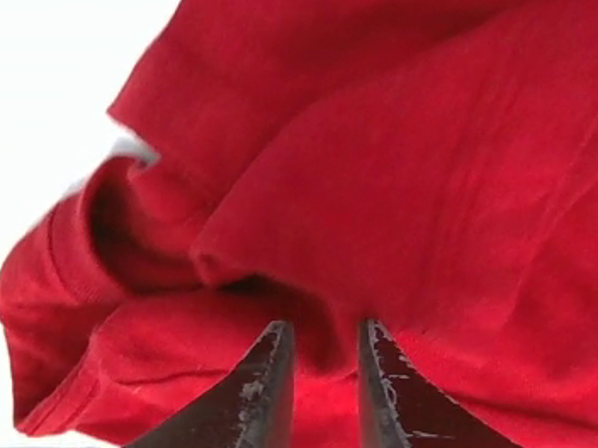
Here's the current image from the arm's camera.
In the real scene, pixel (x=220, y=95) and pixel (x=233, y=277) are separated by 5 centimeters, point to point.
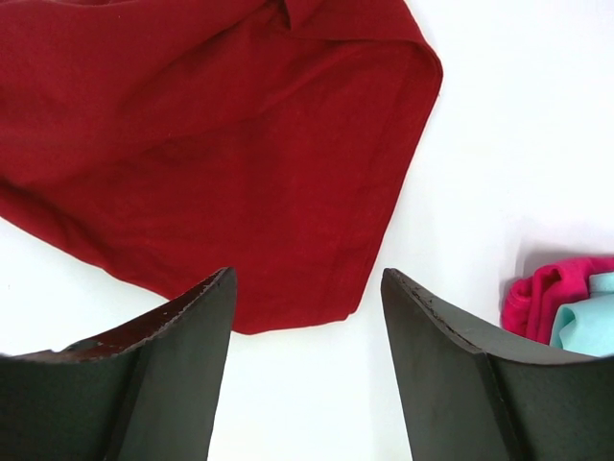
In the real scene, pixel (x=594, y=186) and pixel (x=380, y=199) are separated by 19 centimeters, point to point.
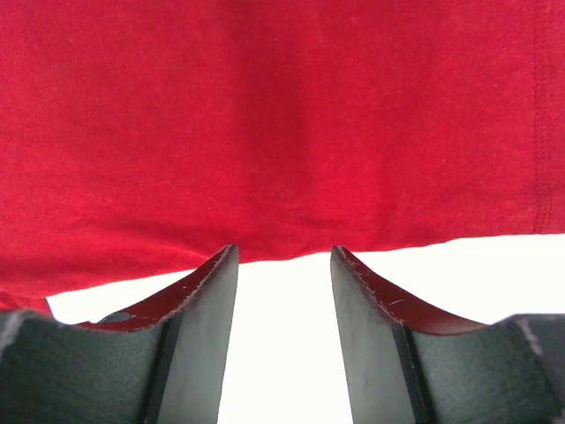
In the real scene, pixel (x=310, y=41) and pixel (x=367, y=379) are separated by 17 centimeters, point to point.
